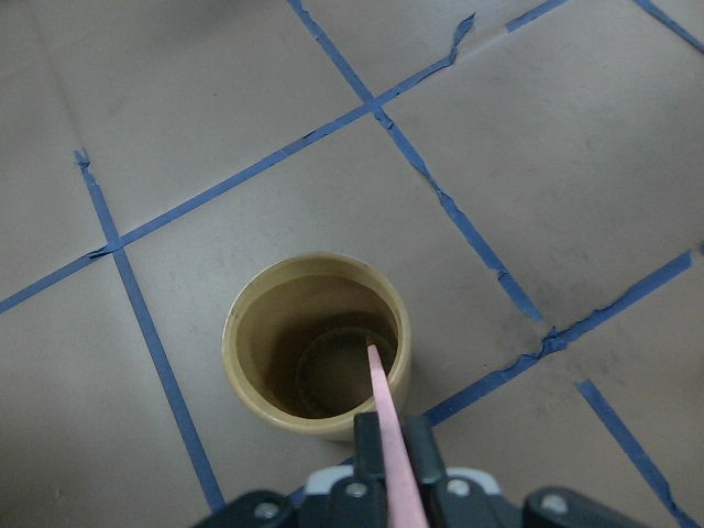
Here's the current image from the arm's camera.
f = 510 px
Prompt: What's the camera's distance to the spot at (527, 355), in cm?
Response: The spot at (527, 355) sits about 33.4 cm away.

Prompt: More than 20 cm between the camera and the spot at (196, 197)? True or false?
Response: True

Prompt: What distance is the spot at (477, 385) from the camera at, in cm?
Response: Its depth is about 33.1 cm.

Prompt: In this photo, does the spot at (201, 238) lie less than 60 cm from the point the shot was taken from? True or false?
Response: True

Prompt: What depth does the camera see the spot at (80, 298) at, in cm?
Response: I'd estimate 39.8 cm.

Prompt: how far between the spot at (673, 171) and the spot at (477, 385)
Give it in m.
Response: That's roughly 0.213 m.

